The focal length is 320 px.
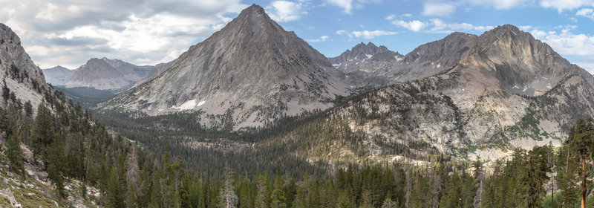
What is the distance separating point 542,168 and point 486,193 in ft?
138

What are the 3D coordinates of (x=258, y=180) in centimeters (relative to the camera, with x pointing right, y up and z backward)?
(-918, -1844, -7581)

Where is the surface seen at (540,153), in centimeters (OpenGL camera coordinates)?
(3530, -715, -4572)

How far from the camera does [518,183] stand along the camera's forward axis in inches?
1624

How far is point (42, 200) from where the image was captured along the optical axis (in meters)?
45.6

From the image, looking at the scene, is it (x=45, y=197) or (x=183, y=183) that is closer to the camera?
(x=45, y=197)

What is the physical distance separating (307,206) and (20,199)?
55177 millimetres

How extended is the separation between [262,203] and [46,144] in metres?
53.5

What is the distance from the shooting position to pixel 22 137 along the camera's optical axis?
79.6 meters

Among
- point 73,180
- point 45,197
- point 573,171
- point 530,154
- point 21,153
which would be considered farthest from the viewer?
point 73,180

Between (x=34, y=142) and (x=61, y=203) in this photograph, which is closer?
(x=61, y=203)

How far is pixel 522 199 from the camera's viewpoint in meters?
40.0

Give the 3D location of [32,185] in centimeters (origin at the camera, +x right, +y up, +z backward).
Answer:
(-4231, -1300, -5050)

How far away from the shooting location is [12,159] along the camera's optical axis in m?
53.4

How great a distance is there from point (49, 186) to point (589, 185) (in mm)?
79153

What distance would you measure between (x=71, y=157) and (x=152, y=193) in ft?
71.9

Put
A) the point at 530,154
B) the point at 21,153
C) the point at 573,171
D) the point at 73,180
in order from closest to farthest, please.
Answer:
the point at 573,171, the point at 530,154, the point at 21,153, the point at 73,180

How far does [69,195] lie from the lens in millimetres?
58344

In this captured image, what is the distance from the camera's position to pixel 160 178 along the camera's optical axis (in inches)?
2670

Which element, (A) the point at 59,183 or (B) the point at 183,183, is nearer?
(A) the point at 59,183

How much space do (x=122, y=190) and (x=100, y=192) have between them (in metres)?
7.10

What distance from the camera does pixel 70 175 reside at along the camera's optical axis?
70938 millimetres

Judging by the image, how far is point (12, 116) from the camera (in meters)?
75.6
